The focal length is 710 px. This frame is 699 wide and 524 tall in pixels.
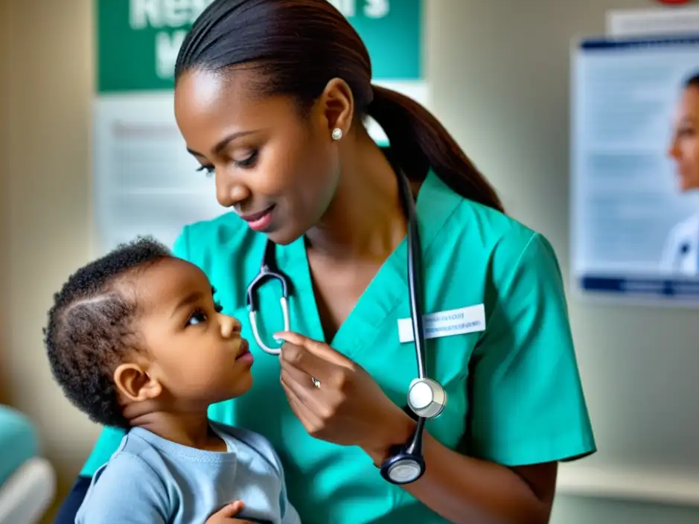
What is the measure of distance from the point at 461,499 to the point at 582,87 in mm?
1018

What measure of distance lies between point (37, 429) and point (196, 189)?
830mm

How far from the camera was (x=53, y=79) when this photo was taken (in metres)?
1.95

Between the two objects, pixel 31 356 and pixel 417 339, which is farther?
pixel 31 356

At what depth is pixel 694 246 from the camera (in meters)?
1.57

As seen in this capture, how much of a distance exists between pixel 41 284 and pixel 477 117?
128cm

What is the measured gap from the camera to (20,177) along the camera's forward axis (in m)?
1.98

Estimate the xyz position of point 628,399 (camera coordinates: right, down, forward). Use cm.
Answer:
(64, 32, 163)

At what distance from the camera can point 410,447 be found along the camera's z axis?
87cm

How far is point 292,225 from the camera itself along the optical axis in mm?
896

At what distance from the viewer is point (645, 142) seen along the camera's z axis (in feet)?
5.17

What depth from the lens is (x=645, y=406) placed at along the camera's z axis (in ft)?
5.30

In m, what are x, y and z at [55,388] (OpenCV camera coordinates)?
(-0.83, 0.36, 2.01)

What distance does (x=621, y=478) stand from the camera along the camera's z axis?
5.33 feet

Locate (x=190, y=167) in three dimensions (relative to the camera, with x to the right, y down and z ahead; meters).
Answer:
(-0.42, -0.25, 1.87)

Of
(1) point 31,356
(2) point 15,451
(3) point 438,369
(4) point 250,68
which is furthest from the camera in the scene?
(1) point 31,356

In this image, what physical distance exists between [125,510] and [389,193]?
1.91ft

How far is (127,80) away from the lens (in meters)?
1.89

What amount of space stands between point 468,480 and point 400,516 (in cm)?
13

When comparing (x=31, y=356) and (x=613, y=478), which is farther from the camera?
(x=31, y=356)

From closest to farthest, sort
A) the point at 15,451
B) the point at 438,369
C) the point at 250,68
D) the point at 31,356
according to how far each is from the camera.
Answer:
the point at 250,68 → the point at 438,369 → the point at 15,451 → the point at 31,356

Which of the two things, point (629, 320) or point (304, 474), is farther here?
point (629, 320)

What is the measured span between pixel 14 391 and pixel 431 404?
159 cm
